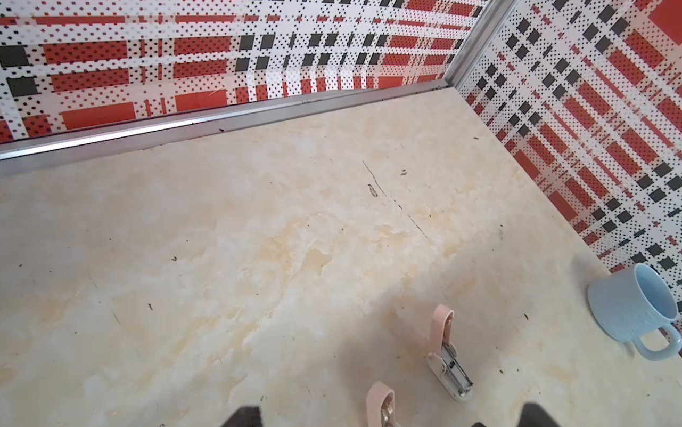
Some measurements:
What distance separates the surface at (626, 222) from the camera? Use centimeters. About 64.6 cm.
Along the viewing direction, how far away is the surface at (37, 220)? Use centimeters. Looks like 36.2 cm.
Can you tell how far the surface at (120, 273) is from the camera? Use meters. 0.359 m or so.
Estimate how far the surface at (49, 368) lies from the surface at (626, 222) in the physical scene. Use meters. Somewhere around 0.865 m.
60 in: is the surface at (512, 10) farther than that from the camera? nope
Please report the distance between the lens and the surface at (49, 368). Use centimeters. About 30.7 cm from the camera.
